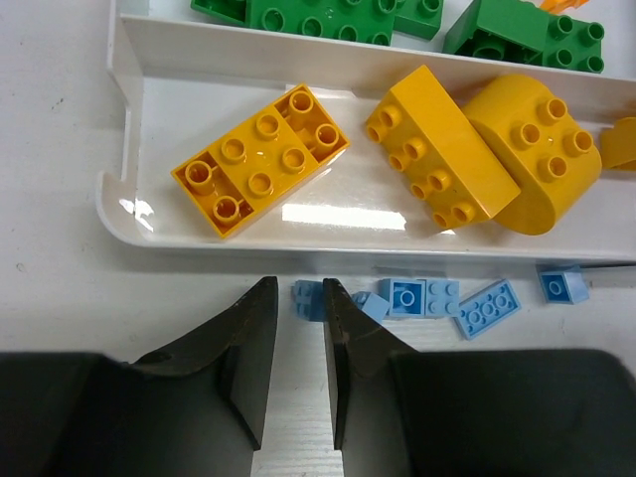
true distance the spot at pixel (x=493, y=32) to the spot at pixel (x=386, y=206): 82 millimetres
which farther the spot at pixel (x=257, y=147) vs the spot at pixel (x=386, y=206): The spot at pixel (x=386, y=206)
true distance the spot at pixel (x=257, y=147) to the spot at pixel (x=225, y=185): 19 millimetres
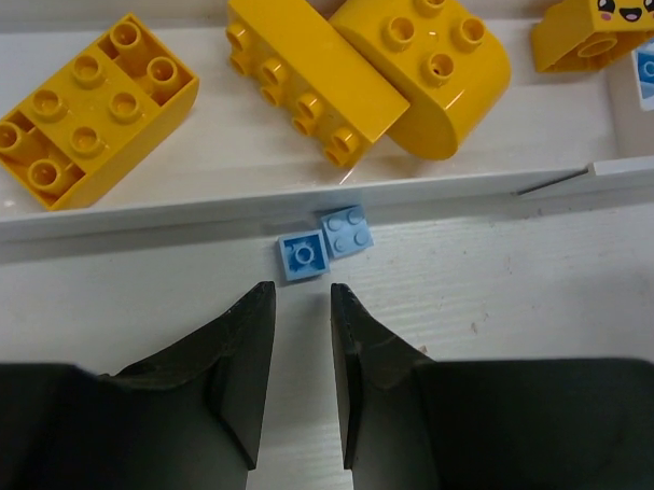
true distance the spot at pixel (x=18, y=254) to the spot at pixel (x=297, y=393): 109 millimetres
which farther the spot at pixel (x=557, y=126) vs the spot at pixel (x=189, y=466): The spot at pixel (x=557, y=126)
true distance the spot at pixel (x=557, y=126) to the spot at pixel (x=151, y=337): 184 millimetres
